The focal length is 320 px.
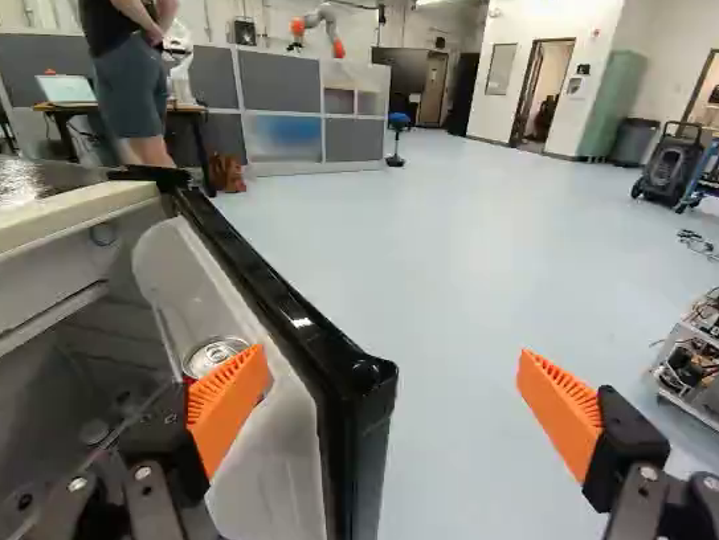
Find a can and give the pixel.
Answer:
(213,355)

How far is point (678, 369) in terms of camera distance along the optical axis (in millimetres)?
1010

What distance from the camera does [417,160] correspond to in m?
5.052

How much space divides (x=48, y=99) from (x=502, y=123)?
24.390 feet

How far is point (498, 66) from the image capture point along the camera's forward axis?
6788mm

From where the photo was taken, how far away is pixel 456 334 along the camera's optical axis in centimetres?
144.4

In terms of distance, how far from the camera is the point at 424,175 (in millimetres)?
4279

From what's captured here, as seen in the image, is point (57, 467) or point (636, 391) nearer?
point (57, 467)

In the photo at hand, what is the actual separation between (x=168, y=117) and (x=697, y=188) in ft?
17.670

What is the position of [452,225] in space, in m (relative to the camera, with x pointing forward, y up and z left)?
(2.667, 0.380, -0.797)

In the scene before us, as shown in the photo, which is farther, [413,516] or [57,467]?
[413,516]

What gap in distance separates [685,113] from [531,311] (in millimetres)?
6646

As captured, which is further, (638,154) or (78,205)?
(638,154)

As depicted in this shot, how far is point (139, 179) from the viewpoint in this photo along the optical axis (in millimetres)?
475

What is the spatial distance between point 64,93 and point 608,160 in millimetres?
8148

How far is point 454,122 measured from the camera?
26.147ft

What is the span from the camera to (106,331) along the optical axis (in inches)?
26.40

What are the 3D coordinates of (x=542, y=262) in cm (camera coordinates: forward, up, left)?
(211.2, 5.3, -129.0)
